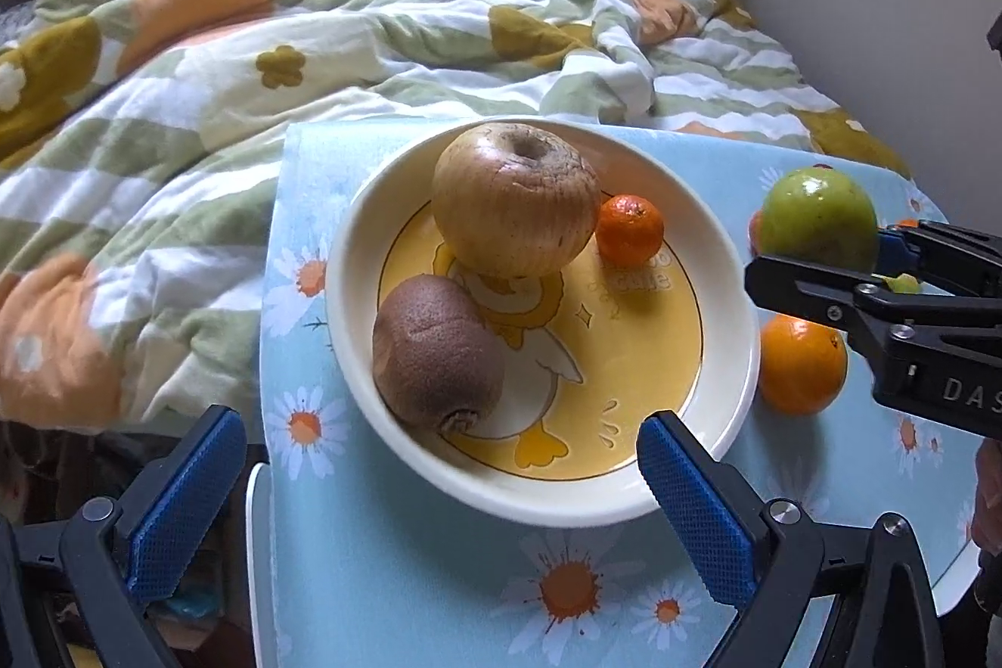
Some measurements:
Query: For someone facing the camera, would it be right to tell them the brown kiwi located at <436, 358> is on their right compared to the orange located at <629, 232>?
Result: yes
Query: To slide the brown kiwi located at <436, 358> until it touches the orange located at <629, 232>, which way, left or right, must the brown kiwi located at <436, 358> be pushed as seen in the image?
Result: right
